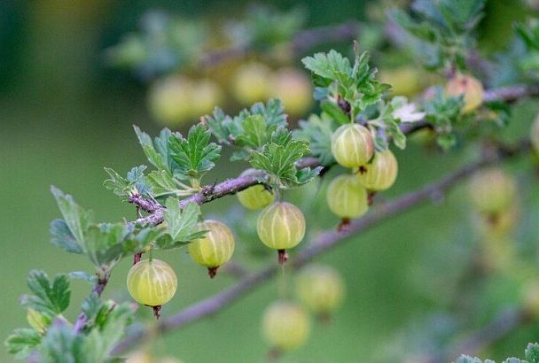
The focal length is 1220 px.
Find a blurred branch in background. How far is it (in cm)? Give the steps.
Position in the image: (321, 247)
Edges: (115, 350), (527, 144)
Size in pixels = √((527 − 115)² + (350 − 144)²) = 461 px
Actual size ≈ 18.0 cm
Depth = focal length × actual size ÷ size in pixels = 1220 × 18.0 ÷ 461 = 47.6 cm
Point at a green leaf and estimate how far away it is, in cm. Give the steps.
Position in the image: (247, 127)
Edges: (215, 135), (285, 115)
Size in pixels = √((285 − 215)² + (135 − 115)²) = 73 px
Actual size ≈ 2.0 cm
Depth = focal length × actual size ÷ size in pixels = 1220 × 2.0 ÷ 73 = 33.4 cm
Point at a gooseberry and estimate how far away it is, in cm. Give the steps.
Position in the image: (281, 227)
Edges: (281, 202), (281, 262)
Size in pixels = 262 − 202 = 60 px
Actual size ≈ 1.6 cm
Depth = focal length × actual size ÷ size in pixels = 1220 × 1.6 ÷ 60 = 32.5 cm
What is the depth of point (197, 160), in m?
0.323
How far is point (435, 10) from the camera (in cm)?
41.0
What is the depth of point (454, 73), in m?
0.405
